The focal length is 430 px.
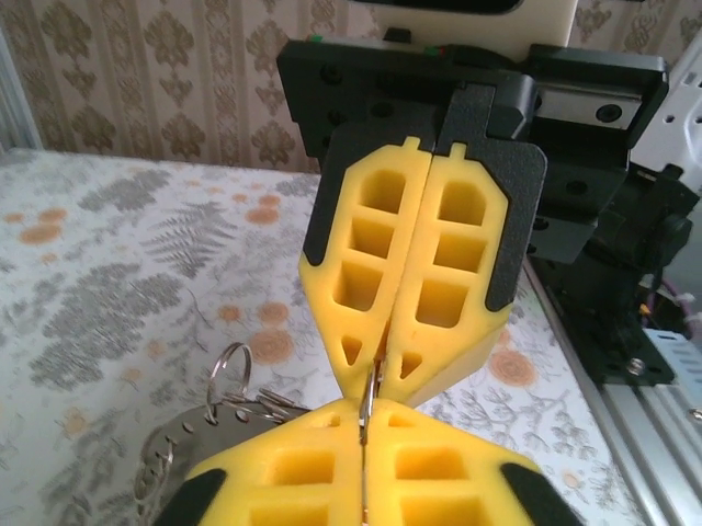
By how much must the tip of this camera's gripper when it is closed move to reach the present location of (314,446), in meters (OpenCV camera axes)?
(-0.009, -0.004, -0.022)

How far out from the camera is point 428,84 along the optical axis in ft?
0.364

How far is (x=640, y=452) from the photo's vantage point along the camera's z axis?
0.984ft

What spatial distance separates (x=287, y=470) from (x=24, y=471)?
278mm

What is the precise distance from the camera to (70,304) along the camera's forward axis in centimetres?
37.7

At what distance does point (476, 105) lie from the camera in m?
0.103

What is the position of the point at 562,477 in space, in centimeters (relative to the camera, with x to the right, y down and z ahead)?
(13.8, 14.2, 28.1)

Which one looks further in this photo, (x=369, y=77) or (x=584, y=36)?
(x=584, y=36)

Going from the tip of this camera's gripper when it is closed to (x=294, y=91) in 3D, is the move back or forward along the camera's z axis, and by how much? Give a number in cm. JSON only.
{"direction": "forward", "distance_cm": 3.5}

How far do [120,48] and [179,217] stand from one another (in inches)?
11.46

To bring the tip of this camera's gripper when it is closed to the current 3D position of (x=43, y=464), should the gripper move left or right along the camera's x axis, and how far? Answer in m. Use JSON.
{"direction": "left", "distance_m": 0.194}

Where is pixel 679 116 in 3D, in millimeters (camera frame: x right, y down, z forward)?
(242, -110, 315)

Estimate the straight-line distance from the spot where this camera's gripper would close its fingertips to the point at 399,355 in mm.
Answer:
16

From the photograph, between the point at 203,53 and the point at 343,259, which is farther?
the point at 203,53

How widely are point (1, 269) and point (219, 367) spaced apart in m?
0.264

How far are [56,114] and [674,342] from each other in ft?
2.830

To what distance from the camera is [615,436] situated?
31.0cm

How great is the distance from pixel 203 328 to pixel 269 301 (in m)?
0.064

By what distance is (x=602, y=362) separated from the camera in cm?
35.8

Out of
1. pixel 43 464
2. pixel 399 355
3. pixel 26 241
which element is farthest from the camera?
pixel 26 241

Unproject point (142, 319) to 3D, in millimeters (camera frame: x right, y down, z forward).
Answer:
(-184, 48, 369)

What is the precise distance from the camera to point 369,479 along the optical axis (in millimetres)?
62

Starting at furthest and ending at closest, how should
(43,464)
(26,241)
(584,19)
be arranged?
(584,19) > (26,241) > (43,464)

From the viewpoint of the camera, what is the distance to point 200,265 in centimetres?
43.6

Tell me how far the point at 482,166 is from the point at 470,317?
3.5 centimetres

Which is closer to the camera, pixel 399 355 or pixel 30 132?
pixel 399 355

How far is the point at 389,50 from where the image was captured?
0.118 metres
